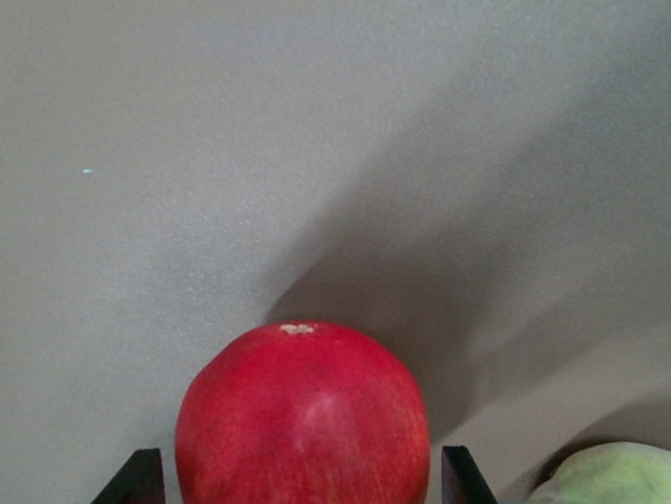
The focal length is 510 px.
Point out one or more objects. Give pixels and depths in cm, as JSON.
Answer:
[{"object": "pomegranate", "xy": [303, 453], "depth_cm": 11.9}, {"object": "tan-green fruit", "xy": [645, 495], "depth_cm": 14.8}]

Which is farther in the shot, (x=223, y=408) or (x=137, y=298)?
(x=137, y=298)

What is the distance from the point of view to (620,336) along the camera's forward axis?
0.165 m

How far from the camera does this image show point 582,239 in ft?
0.522

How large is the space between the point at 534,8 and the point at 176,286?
146 millimetres

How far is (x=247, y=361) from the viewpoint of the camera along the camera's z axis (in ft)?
0.442

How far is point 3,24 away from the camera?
0.559ft

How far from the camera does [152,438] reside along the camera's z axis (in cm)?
20.5

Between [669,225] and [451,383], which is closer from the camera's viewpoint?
[669,225]

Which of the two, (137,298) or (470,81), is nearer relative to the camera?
(470,81)

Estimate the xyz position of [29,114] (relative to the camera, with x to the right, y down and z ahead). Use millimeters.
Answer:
(-107, -48, 177)

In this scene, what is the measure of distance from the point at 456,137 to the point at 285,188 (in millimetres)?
57

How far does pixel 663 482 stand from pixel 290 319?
0.423ft

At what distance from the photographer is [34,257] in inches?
7.53

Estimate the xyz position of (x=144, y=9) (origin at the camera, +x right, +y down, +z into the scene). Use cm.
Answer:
(-6.1, -7.7, 16.3)

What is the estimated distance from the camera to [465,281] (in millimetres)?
168

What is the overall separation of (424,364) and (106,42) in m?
0.152

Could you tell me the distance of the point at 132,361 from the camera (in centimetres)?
19.6
